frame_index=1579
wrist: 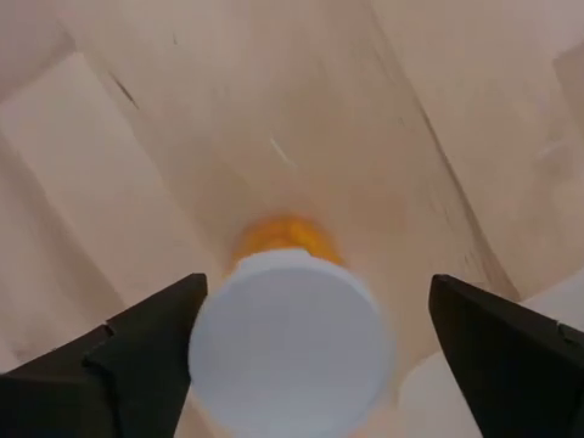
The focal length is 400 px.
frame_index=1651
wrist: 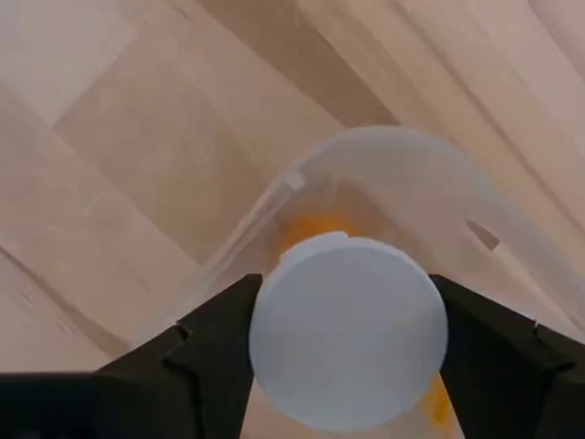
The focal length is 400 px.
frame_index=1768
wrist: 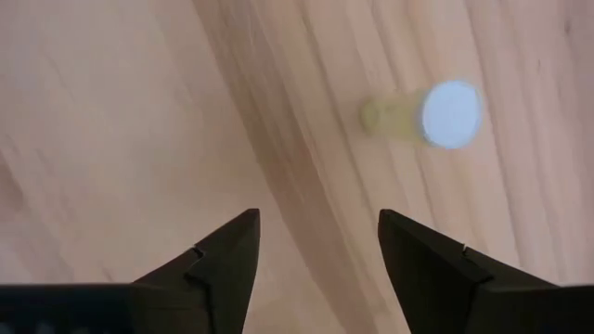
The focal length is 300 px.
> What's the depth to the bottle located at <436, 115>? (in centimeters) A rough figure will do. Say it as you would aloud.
Twelve centimetres
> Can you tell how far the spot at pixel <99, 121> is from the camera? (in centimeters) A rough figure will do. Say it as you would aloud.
Fifteen centimetres
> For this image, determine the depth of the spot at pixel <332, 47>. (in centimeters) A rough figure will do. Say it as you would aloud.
Sixteen centimetres
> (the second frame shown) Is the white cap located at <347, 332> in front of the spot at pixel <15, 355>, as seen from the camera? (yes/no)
Yes
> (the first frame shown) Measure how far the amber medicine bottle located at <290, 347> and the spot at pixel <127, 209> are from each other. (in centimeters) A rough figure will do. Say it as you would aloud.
Ten centimetres
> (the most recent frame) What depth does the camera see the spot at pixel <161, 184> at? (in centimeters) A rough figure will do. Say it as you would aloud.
Sixteen centimetres
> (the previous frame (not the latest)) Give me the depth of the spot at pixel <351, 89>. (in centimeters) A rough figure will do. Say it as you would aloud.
Fifteen centimetres
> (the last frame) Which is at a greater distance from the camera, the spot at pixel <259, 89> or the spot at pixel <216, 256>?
The spot at pixel <259, 89>
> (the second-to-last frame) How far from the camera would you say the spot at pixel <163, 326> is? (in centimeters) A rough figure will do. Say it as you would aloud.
Sixteen centimetres
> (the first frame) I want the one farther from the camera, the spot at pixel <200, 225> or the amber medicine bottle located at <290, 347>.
The spot at pixel <200, 225>
